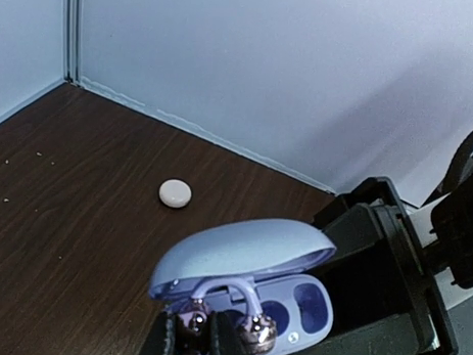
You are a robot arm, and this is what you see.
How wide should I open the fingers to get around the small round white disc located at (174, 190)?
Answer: Best guess: 4.9 cm.
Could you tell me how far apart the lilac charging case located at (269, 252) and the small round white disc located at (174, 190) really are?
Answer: Roughly 43.4 cm in a straight line.
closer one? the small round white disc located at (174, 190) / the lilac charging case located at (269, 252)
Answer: The lilac charging case is in front.
